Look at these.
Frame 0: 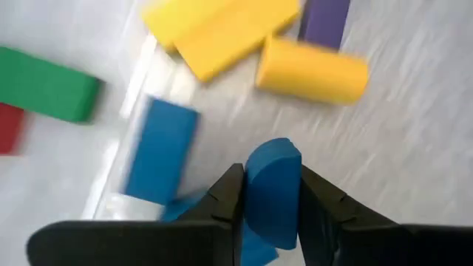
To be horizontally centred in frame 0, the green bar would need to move right.
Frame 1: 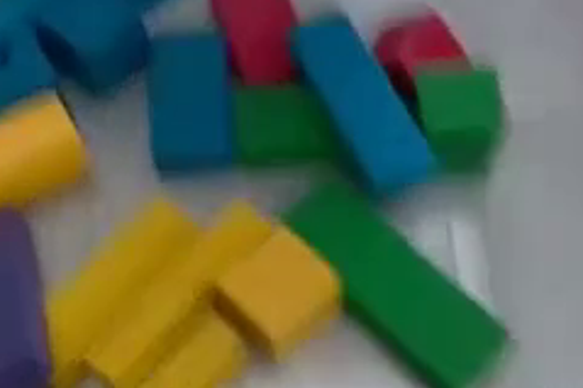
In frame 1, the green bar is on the right.
